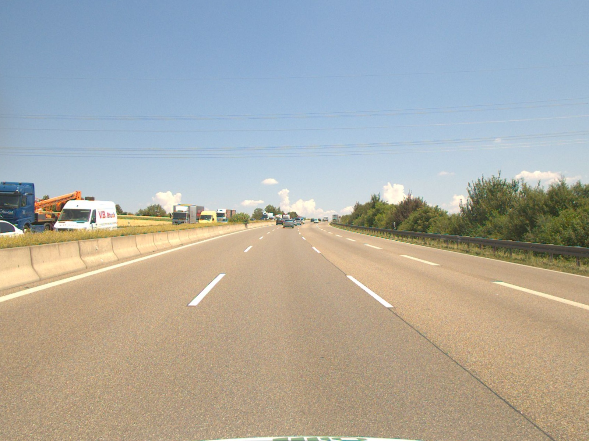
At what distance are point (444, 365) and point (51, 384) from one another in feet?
13.1

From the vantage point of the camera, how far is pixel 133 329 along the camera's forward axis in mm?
8194

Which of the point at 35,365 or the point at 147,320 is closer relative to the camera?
the point at 35,365

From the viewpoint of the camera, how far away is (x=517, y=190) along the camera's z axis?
40.5 metres

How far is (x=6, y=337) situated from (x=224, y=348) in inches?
114

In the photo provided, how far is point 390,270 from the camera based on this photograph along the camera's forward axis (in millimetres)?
19080

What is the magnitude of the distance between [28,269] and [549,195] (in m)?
27.3

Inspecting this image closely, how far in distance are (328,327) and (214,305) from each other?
280cm

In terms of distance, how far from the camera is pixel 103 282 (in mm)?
14235

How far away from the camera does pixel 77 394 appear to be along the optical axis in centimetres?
516

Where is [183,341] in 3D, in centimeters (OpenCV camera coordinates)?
(-140, 146, 748)

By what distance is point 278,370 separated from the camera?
6178 millimetres

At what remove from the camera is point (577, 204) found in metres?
32.0

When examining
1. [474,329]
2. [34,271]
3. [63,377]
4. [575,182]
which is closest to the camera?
[63,377]

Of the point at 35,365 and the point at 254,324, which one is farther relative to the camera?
the point at 254,324

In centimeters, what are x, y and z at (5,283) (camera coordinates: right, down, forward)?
(-603, 125, 1233)

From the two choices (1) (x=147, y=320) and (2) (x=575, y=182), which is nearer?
(1) (x=147, y=320)

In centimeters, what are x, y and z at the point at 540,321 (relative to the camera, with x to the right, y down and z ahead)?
(390, 153, 948)

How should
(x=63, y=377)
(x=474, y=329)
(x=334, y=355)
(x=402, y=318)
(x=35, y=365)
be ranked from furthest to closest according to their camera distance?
(x=402, y=318) > (x=474, y=329) > (x=334, y=355) > (x=35, y=365) > (x=63, y=377)

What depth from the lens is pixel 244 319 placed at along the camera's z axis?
921cm

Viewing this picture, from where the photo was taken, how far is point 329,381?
18.6ft

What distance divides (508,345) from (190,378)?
13.9 feet

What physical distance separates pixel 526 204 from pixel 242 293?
25.5 meters
